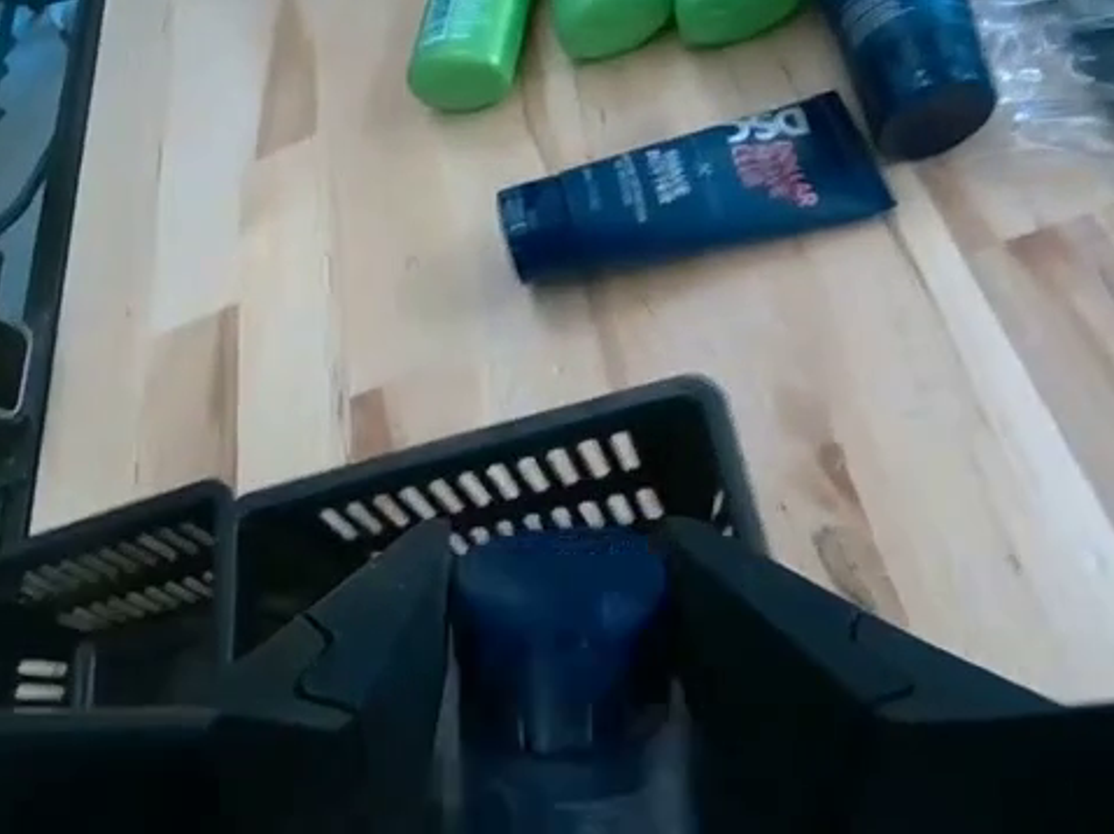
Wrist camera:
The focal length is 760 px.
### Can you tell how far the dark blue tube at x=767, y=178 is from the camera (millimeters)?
around 202 millimeters

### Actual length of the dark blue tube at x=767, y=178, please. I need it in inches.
around 4 inches

